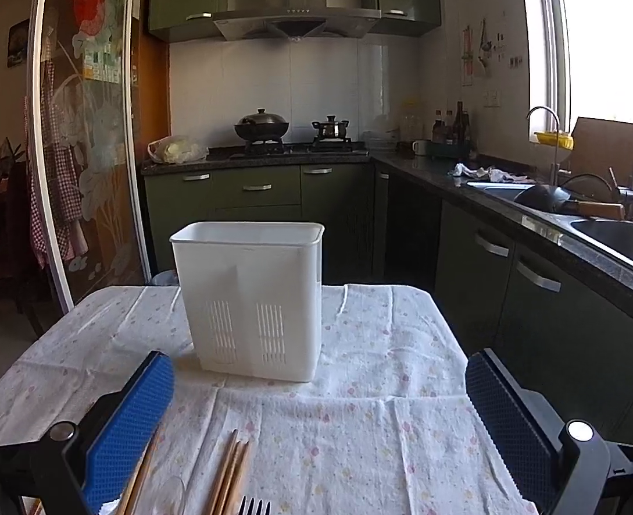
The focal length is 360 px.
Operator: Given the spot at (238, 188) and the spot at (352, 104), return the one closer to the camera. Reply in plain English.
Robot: That's the spot at (238, 188).
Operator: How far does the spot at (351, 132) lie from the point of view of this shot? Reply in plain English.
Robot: 7.7 feet, roughly.
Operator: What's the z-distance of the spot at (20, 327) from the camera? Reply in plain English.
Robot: It's 5.3 feet away.
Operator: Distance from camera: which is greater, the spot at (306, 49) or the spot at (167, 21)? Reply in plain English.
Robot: The spot at (306, 49) is the farther one.
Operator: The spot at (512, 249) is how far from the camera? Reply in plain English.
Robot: It's about 2.2 feet away.
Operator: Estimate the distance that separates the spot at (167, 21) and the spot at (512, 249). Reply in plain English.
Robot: About 7.0 feet.
